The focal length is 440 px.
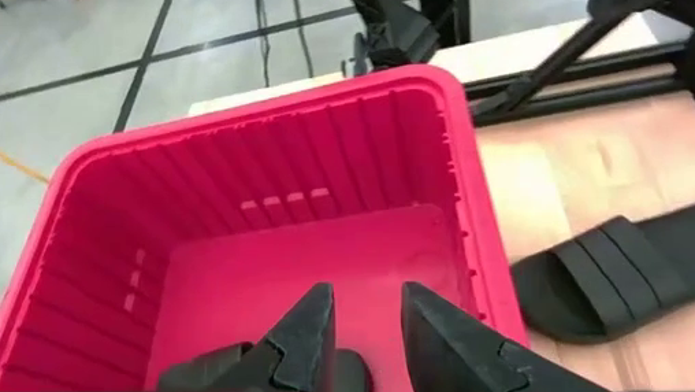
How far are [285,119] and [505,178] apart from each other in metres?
0.303

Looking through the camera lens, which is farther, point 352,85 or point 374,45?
point 374,45

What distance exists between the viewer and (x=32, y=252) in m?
0.403

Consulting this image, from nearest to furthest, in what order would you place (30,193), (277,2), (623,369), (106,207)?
(623,369), (106,207), (30,193), (277,2)

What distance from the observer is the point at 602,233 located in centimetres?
44.2

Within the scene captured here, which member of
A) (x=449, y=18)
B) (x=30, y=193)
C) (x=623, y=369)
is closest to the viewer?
(x=623, y=369)

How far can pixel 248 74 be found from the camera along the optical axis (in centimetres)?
224.9

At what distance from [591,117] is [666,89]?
0.095 meters

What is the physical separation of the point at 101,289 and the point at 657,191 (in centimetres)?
63.9

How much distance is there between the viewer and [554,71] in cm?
55.1

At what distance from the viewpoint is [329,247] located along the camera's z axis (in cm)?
55.3

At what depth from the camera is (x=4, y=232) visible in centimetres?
196.7

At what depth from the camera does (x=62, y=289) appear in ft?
1.379

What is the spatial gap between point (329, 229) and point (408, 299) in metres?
0.472

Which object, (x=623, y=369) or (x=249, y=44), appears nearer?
(x=623, y=369)

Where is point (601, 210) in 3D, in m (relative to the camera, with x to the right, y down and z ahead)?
(0.293, 0.017, 0.524)

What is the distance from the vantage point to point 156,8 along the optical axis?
286.9 cm

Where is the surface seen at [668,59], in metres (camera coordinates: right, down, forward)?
(0.421, -0.178, 0.608)

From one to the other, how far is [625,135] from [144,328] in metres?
0.648

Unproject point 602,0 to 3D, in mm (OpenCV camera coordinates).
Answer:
(158, -121, 288)

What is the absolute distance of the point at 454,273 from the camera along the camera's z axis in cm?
49.4

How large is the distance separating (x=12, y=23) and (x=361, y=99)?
400.9cm

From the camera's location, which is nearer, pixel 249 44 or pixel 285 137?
pixel 285 137
